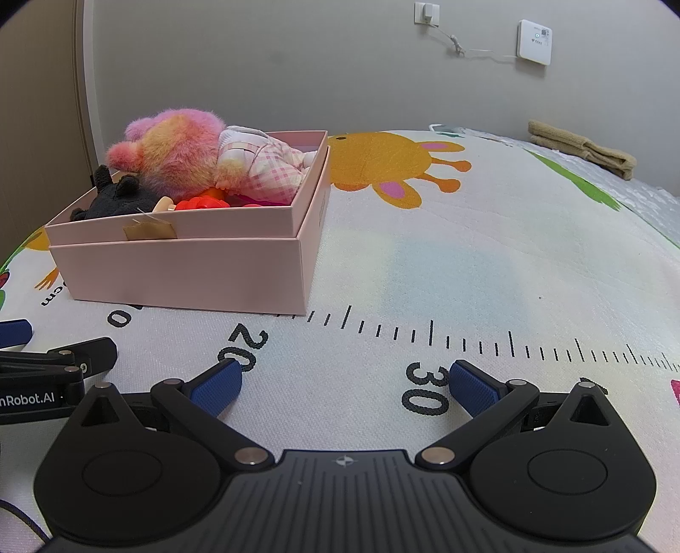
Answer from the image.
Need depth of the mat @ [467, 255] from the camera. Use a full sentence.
The distance between the lens and the mat @ [467, 255] is 24.4cm.
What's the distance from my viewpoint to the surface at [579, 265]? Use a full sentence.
From the viewpoint of this photo, the surface at [579, 265] is 23.2cm away.
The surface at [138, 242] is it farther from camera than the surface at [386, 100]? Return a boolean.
False
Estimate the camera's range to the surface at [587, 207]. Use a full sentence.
From where the picture was taken, the surface at [587, 207] is about 29.2cm away.
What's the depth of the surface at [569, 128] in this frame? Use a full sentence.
The surface at [569, 128] lies at roughly 86.9cm from the camera.
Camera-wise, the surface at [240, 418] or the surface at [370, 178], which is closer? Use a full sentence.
Out of the surface at [240, 418] and the surface at [370, 178], closest to the camera is the surface at [240, 418].
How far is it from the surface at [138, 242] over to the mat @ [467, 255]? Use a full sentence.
The distance from the surface at [138, 242] to the mat @ [467, 255] is 23.4cm.
